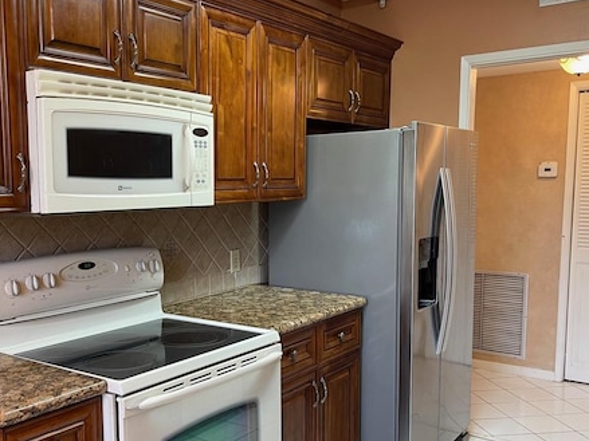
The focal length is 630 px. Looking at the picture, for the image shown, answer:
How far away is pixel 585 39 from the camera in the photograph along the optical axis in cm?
338

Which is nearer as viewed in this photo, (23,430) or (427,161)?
(23,430)

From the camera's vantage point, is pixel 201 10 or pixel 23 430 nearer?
pixel 23 430

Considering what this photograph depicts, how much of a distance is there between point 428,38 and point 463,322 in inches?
65.2

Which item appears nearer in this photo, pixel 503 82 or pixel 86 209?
pixel 86 209

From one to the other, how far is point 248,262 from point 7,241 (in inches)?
55.6

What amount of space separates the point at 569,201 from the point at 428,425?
2388mm

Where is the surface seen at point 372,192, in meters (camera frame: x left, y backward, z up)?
(-0.36, -2.96, 0.13)

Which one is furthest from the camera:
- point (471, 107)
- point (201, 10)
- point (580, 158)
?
point (580, 158)

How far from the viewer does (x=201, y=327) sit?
2.40 metres

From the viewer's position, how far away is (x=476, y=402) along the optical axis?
4308mm

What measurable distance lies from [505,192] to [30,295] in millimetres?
3889

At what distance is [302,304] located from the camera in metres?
2.85

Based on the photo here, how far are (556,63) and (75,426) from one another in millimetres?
4174

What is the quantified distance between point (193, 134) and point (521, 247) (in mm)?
3368

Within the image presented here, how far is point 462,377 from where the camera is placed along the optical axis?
3.50 metres

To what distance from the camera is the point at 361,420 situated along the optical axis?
307 cm

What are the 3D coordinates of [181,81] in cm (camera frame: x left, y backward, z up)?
(42, -234, 52)

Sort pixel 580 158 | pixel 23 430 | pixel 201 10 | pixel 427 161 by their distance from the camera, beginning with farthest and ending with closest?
pixel 580 158, pixel 427 161, pixel 201 10, pixel 23 430

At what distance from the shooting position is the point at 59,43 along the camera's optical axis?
190cm

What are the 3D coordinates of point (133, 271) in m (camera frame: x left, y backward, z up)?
(0.64, -2.44, -0.20)

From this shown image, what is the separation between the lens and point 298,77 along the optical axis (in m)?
3.00

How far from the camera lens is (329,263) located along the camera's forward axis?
3120 mm
